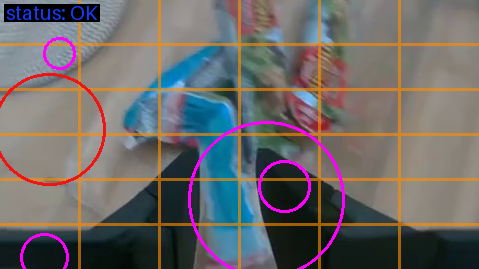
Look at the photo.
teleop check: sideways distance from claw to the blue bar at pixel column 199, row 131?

That's 0.8 cm to the left.

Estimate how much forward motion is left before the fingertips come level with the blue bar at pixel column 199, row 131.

Approximately 7.6 cm.

